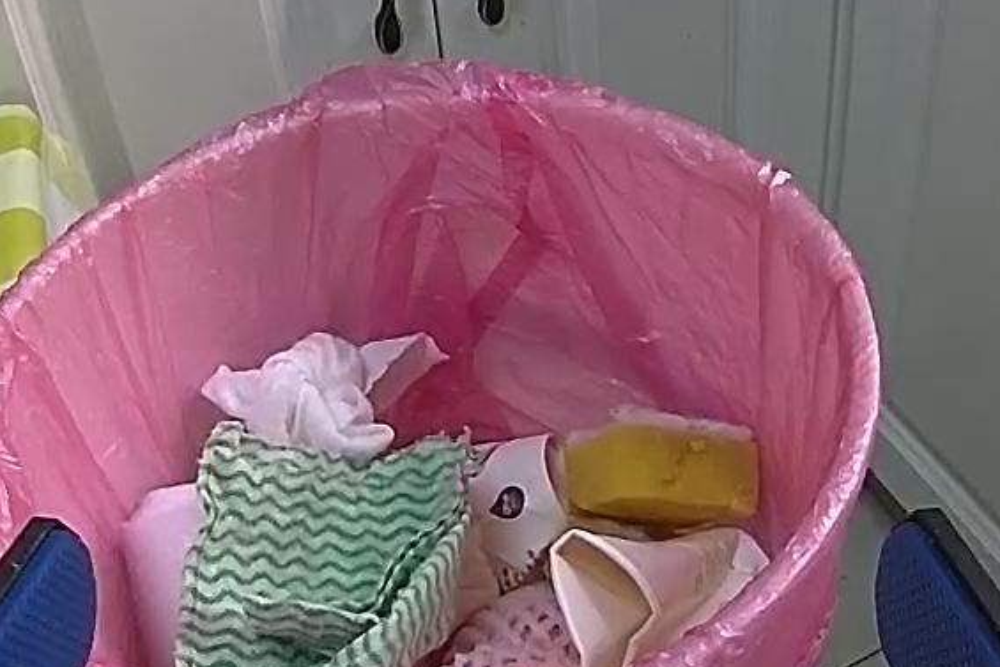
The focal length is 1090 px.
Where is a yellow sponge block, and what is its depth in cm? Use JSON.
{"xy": [657, 466], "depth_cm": 32.2}
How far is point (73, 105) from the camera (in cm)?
56.9
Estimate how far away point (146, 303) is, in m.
0.335
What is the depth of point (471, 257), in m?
0.380
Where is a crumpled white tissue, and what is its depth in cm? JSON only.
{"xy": [312, 395], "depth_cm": 35.0}
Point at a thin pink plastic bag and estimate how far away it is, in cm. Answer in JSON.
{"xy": [480, 298], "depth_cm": 39.1}
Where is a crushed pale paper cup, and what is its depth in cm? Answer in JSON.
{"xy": [639, 581], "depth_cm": 26.8}
